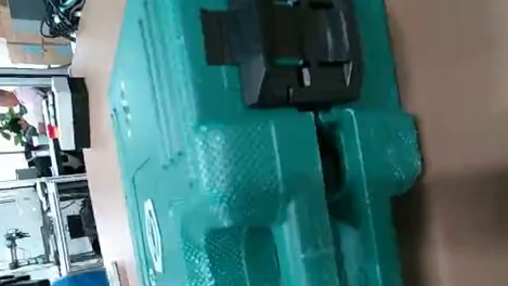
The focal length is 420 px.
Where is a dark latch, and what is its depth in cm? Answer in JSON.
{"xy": [286, 29], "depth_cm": 13.8}
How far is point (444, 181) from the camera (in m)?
0.166
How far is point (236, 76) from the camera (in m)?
0.136
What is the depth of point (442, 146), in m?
0.164
